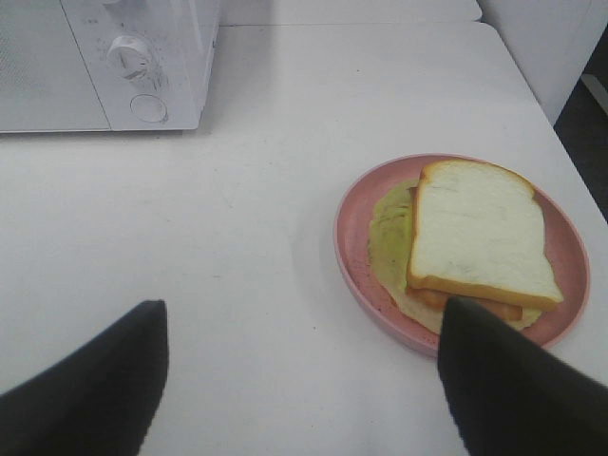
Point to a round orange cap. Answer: not in the image
